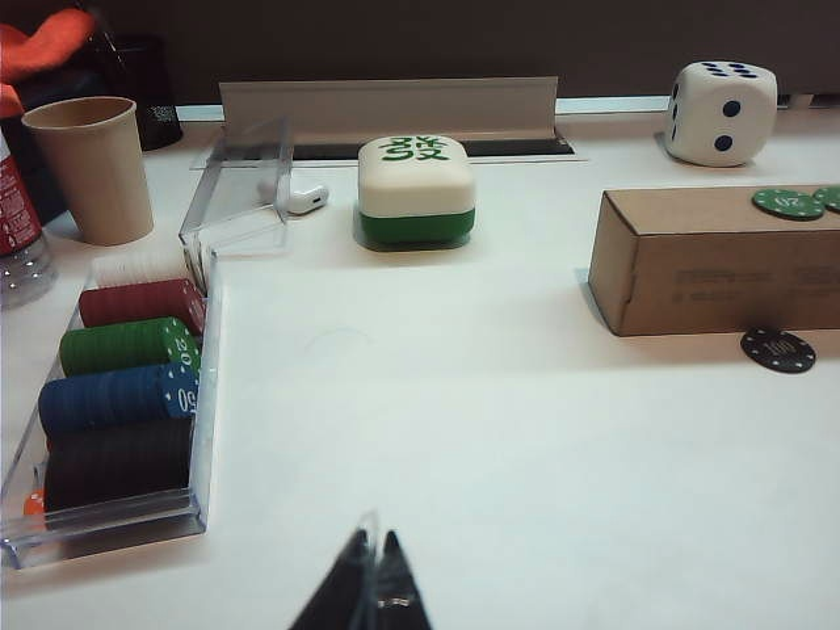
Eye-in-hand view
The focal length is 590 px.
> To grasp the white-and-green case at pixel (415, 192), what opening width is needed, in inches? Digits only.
3.3
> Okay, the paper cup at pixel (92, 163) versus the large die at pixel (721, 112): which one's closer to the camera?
paper cup
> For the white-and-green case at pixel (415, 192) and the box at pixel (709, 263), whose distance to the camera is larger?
white-and-green case
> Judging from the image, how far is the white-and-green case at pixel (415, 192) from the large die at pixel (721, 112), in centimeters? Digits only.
32.3
